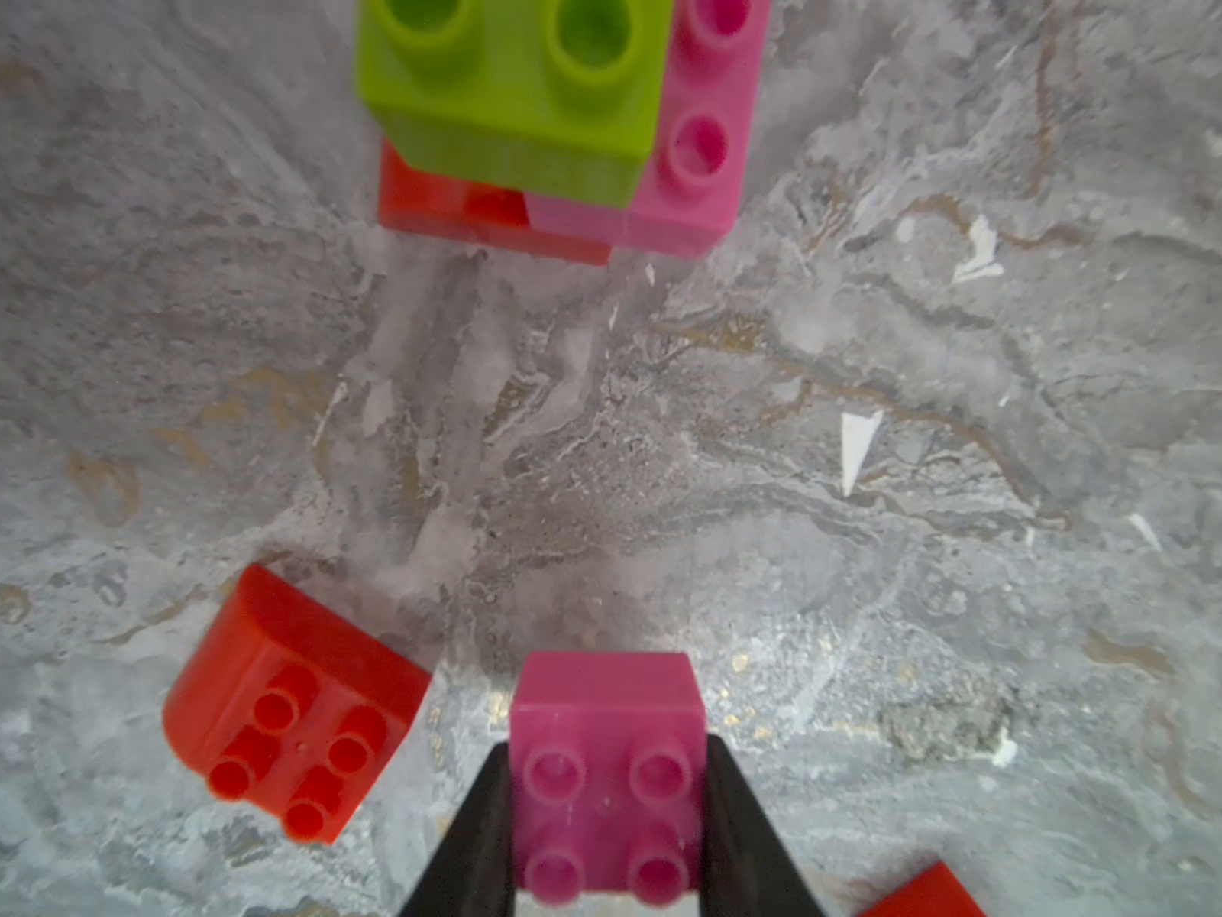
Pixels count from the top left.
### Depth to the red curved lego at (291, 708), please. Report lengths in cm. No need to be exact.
The camera is 10 cm from the red curved lego at (291, 708).

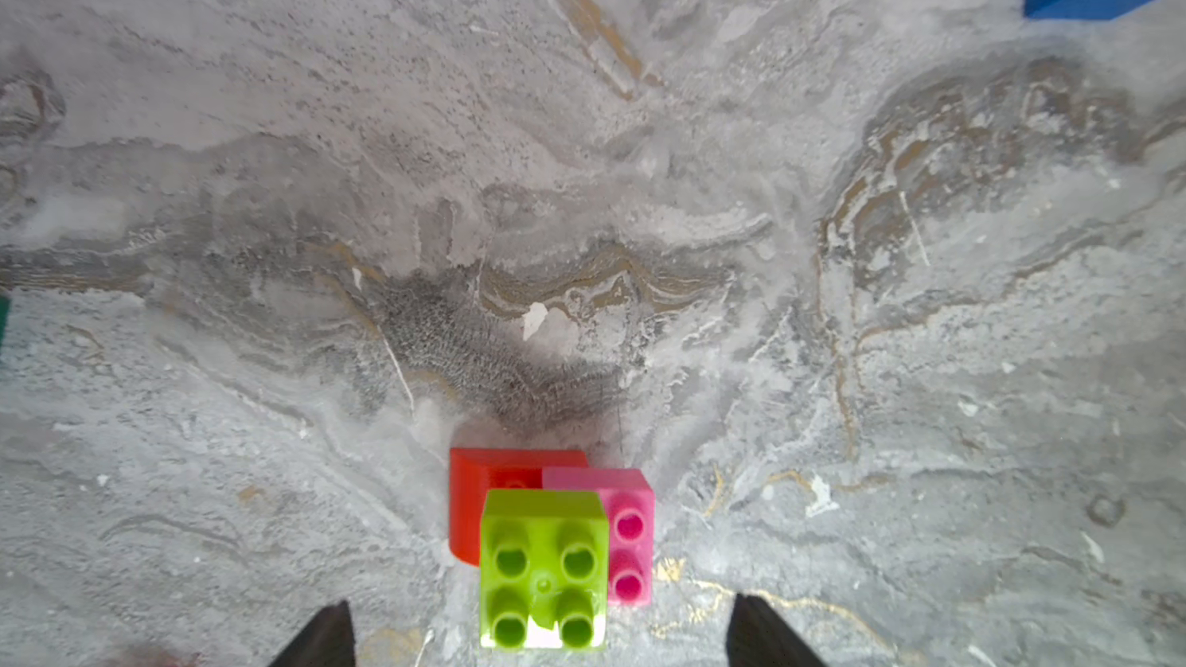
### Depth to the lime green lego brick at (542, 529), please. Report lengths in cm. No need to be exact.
The camera is 13 cm from the lime green lego brick at (542, 529).

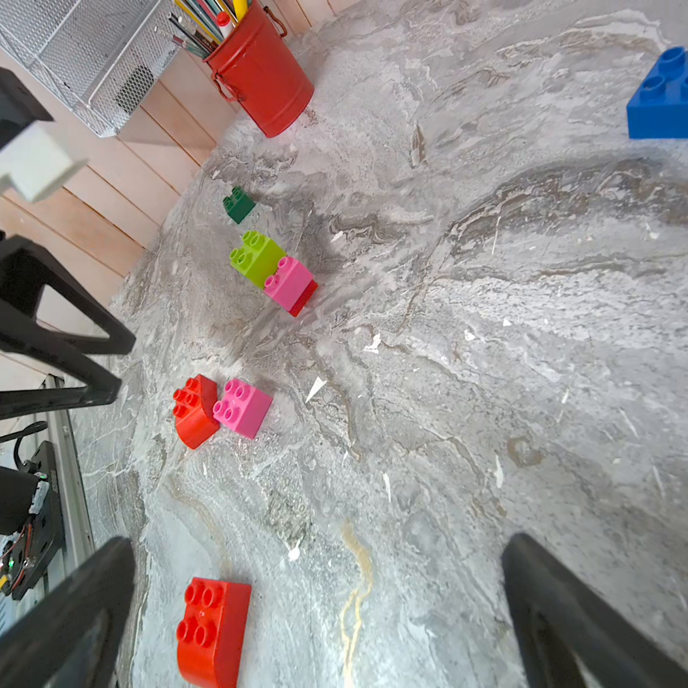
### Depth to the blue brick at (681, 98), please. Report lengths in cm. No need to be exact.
The camera is 18 cm from the blue brick at (681, 98).

